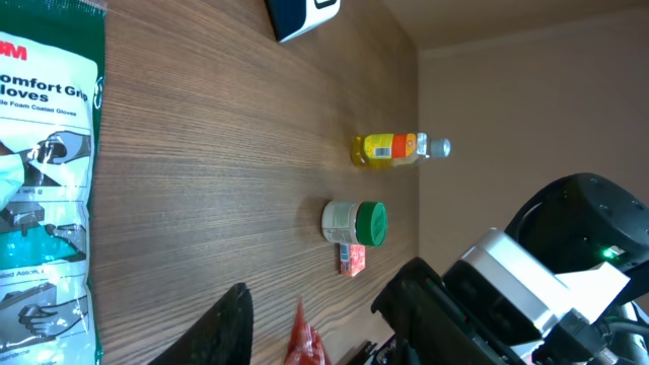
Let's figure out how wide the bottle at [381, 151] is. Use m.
About 0.051 m
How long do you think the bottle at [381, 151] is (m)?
About 0.163 m
